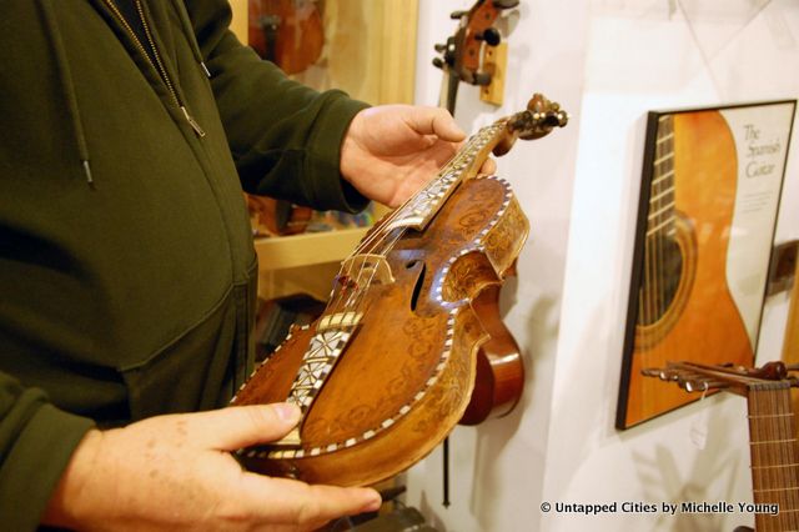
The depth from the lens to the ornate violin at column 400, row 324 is 92.2 cm.
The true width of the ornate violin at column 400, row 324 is 16.8 cm.
